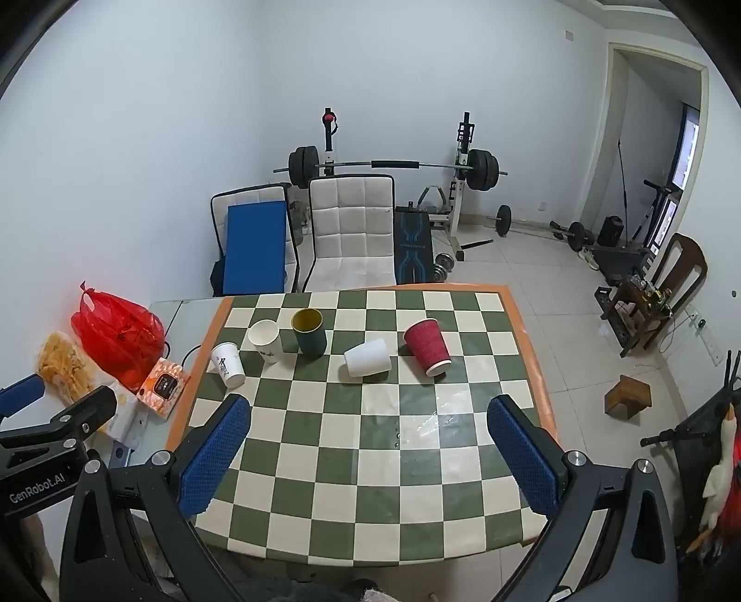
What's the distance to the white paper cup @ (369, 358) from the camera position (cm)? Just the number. 59.6
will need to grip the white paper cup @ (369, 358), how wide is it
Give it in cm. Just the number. 9.2
